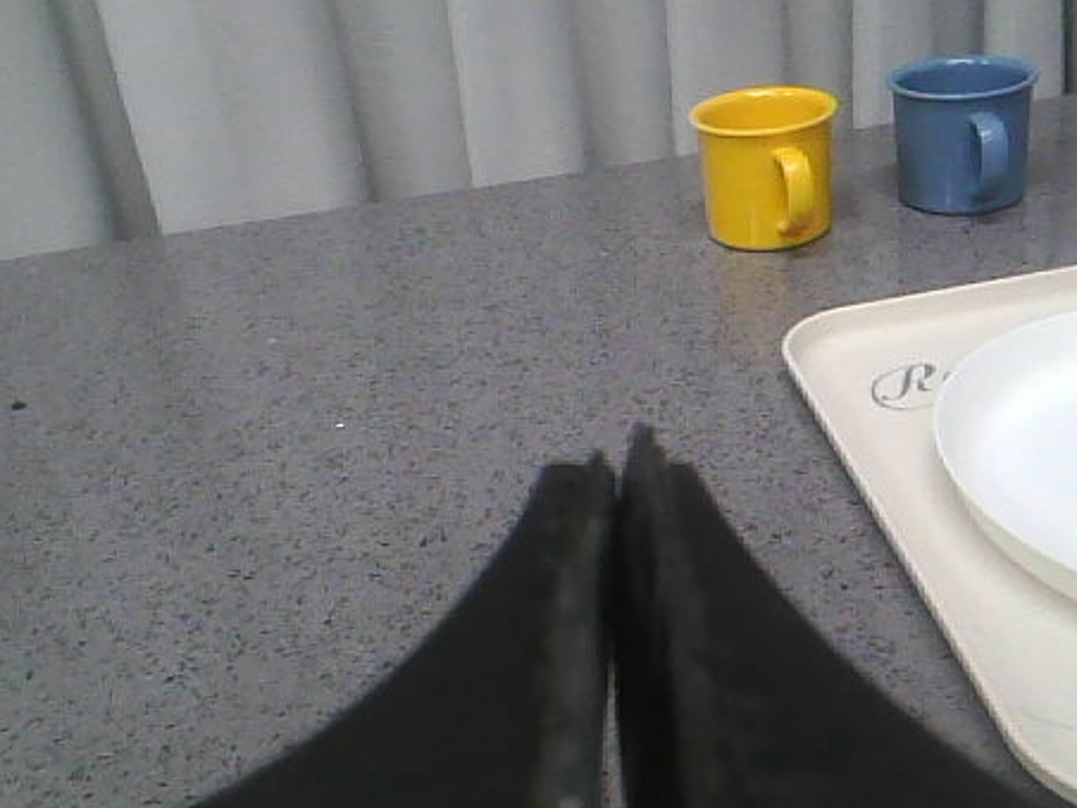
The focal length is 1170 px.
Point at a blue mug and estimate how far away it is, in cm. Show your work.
Pixel: (963, 106)
Edges: (897, 134), (1028, 134)
Span in the image = 1028 - 897 = 131 px
True span ~ 6.7 cm
Depth = focal length * true span / span in the image = 1170 * 6.7 / 131 = 59.8 cm
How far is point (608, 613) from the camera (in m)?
0.102
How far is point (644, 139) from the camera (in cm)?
78.7
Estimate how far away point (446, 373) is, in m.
0.534
